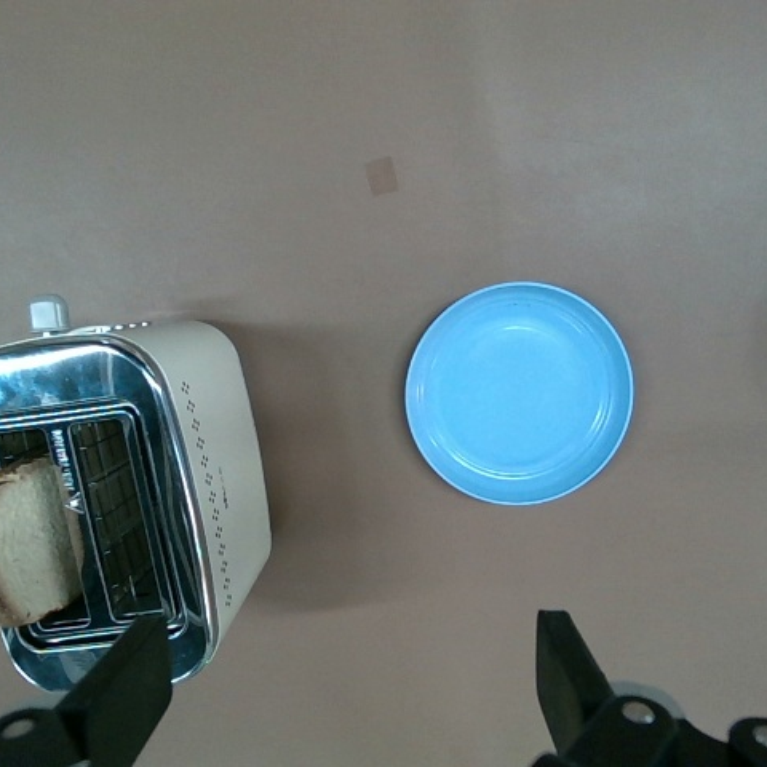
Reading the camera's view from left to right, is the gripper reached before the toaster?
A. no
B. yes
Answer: A
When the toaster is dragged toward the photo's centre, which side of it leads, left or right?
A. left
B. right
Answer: B
